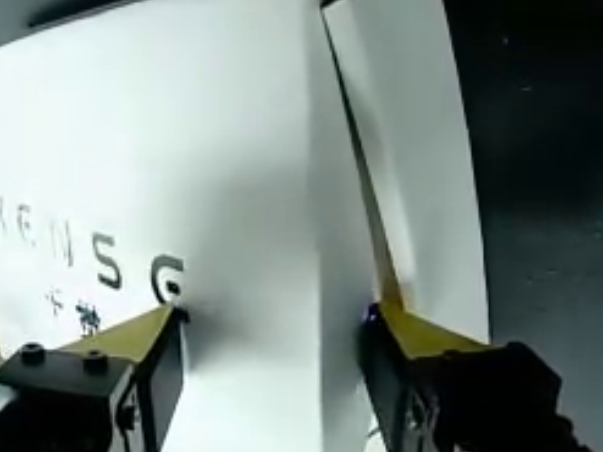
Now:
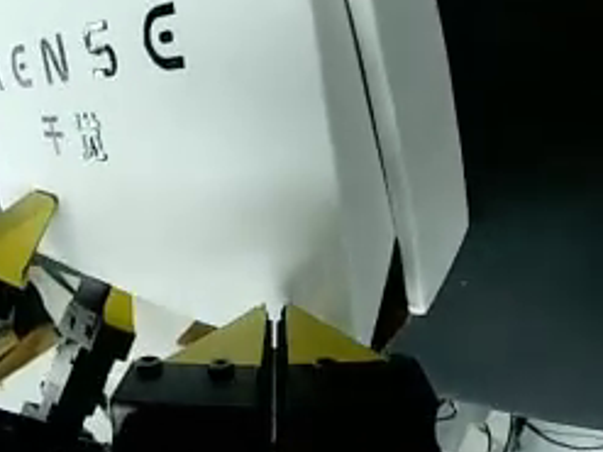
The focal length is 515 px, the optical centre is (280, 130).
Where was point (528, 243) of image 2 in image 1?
[527, 342]
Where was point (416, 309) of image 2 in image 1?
hidden
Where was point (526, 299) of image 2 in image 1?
hidden
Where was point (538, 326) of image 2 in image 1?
hidden
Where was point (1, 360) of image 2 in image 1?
hidden
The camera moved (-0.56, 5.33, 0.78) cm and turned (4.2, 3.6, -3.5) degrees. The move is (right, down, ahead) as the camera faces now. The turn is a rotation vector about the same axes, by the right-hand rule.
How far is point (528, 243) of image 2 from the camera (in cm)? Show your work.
Match in image 1: (527, 342)
Lens distortion: too large to triangulate
Estimated depth ≈ 14.0 cm
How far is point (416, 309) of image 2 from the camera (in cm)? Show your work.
Match in image 1: hidden, so can't triangulate
Estimated depth ≈ 11.8 cm
